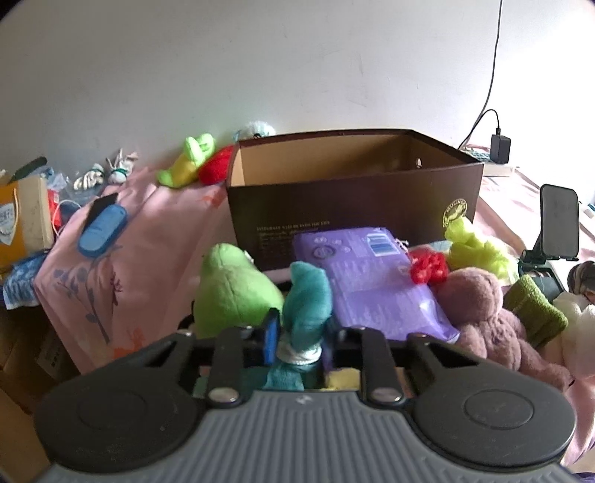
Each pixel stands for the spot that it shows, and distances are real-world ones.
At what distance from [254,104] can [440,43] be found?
22.30 inches

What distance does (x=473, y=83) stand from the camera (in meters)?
0.623

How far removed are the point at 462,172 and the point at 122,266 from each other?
0.493 m

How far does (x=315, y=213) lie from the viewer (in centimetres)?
27.8

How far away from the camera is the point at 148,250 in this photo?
396 millimetres

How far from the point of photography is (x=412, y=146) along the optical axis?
1.560 feet

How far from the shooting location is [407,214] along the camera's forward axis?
0.999 ft

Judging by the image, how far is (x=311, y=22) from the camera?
537mm

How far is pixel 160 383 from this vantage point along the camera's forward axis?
0.059m

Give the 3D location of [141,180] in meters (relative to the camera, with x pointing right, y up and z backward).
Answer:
(-0.453, 0.183, -0.646)

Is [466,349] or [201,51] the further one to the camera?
[201,51]

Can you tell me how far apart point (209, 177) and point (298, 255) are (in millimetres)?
424

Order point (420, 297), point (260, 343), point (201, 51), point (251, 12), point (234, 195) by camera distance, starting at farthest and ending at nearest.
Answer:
point (201, 51)
point (251, 12)
point (234, 195)
point (420, 297)
point (260, 343)

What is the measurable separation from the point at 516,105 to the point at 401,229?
82.8cm

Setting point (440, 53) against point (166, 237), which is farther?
point (440, 53)

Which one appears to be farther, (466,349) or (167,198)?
(167,198)

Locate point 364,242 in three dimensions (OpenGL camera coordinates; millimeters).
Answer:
(53, 4, -254)

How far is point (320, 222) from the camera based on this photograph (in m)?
0.284

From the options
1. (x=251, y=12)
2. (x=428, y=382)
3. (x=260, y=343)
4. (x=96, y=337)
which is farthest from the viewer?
(x=251, y=12)

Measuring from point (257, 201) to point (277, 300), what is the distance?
10.6 centimetres

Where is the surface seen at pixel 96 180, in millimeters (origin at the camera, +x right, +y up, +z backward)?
(-639, 204, -646)

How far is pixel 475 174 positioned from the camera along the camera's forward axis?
29.7 centimetres

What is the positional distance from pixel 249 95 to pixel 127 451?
0.765 meters
